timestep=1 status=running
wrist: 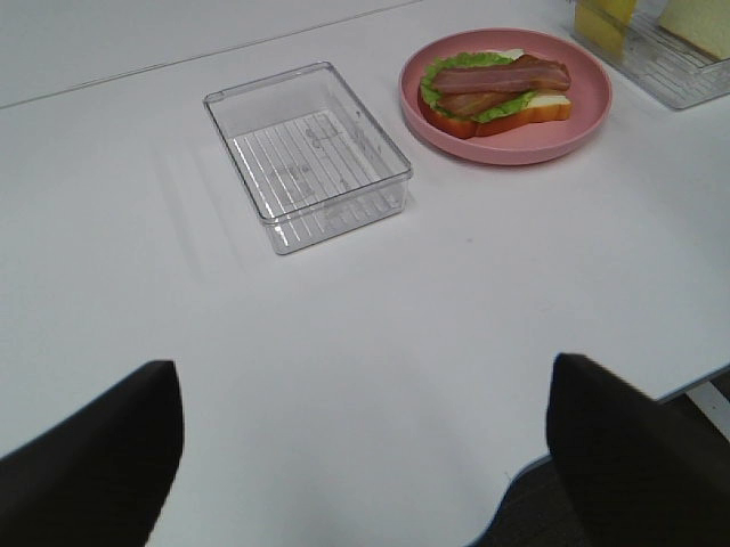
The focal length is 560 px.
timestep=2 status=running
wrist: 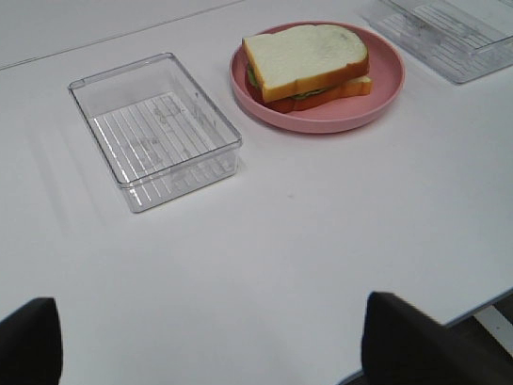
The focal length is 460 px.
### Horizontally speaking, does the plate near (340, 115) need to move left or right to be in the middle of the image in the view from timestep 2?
Left

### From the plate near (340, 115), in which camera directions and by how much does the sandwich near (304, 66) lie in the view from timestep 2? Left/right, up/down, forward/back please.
45 mm left, 53 mm up and 13 mm back

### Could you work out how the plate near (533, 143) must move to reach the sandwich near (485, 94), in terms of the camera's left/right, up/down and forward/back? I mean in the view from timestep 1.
47 mm left, 48 mm up and 0 mm back

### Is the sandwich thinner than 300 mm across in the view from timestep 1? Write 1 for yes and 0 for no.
1

